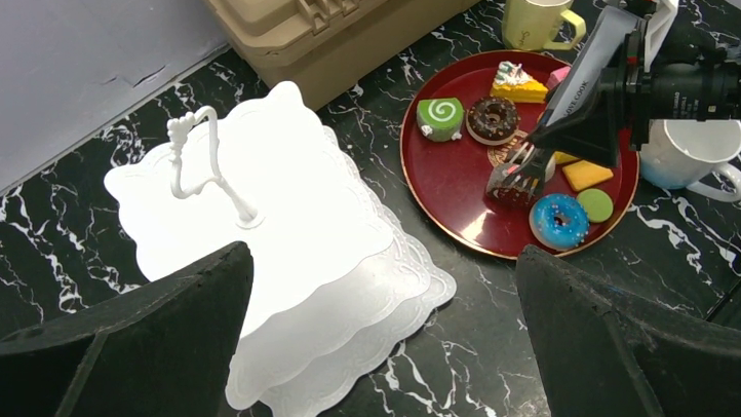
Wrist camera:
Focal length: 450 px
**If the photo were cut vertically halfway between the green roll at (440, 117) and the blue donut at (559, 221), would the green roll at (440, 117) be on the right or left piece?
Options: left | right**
left

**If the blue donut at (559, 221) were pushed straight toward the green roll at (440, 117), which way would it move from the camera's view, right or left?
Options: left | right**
left

